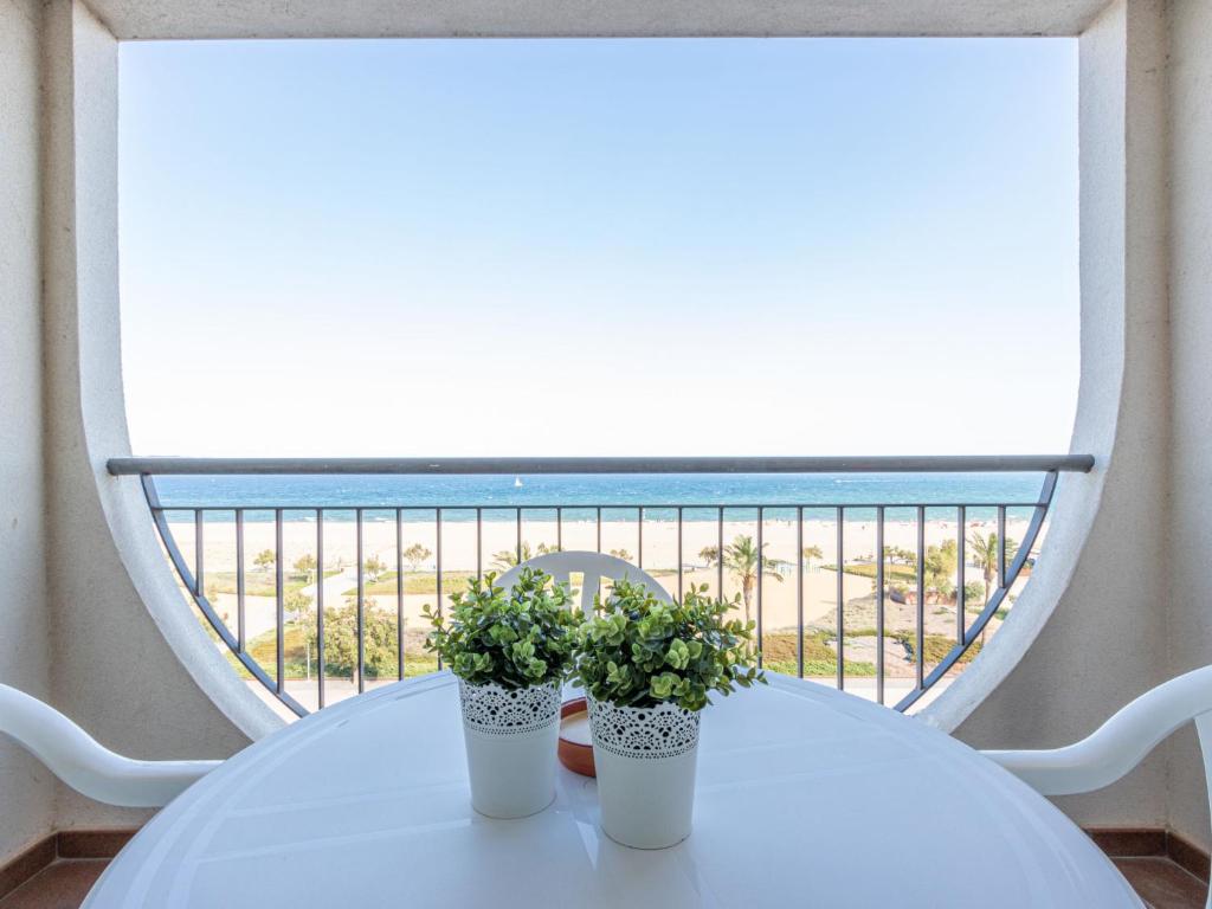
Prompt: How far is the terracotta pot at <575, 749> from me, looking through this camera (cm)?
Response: 66 cm

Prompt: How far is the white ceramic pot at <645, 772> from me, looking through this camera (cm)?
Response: 61 cm

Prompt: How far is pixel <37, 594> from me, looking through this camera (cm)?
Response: 99 cm

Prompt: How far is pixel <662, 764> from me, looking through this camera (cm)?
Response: 61 cm

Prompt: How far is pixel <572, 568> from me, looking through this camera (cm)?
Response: 89 cm

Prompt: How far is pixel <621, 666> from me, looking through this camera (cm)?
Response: 61 cm

